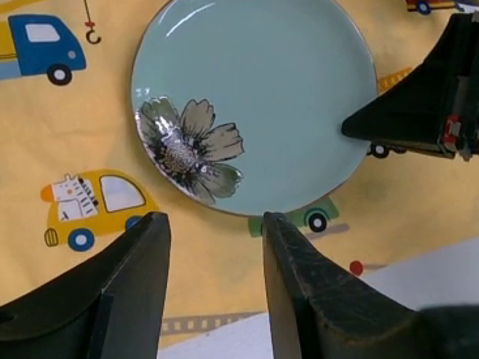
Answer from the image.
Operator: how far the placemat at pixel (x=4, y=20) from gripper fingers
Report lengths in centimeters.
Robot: 32.2
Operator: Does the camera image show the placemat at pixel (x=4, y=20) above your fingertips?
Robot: yes
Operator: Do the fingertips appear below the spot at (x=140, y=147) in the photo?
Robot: yes
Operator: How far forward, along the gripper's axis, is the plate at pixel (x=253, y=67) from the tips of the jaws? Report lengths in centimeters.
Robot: 27.2
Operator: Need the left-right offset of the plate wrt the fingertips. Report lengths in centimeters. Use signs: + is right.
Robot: +2.5
